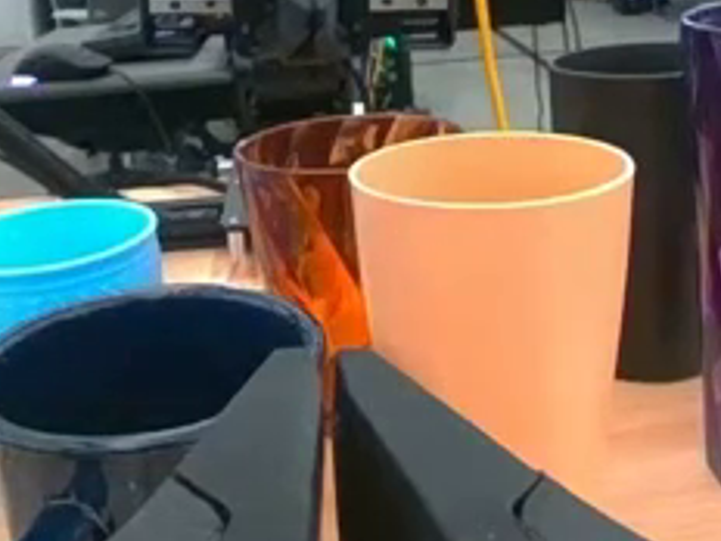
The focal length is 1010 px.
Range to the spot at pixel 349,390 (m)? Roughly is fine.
roughly 0.10 m

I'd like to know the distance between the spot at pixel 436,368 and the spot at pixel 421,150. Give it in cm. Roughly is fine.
roughly 8 cm

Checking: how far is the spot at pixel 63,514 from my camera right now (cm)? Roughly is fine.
roughly 24 cm

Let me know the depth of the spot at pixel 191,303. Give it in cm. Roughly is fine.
roughly 32 cm

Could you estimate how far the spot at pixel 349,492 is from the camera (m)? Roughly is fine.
roughly 0.09 m

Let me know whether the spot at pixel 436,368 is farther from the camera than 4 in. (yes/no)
yes

